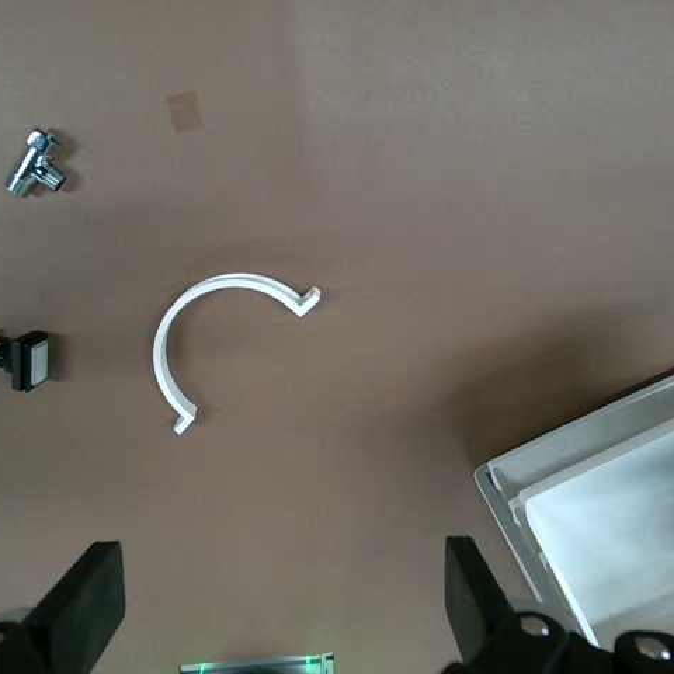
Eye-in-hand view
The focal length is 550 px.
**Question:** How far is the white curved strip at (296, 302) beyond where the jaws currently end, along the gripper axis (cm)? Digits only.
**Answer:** 34.8

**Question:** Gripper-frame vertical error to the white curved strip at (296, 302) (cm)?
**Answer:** 7.0 up

